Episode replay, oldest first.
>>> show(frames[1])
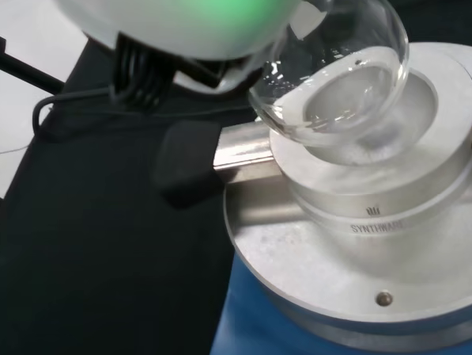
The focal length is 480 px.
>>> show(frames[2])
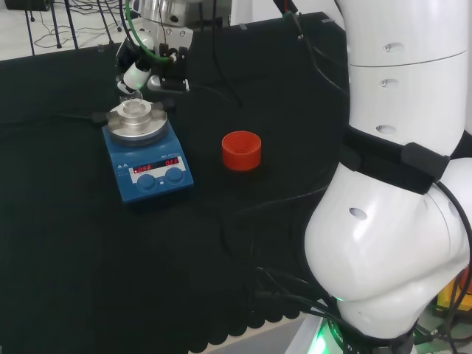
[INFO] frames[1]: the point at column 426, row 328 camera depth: 17.1 cm
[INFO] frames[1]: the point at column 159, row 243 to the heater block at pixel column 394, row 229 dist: 20.1 cm
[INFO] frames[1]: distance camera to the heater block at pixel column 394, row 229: 18.2 cm
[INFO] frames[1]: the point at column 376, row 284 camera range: 17.5 cm
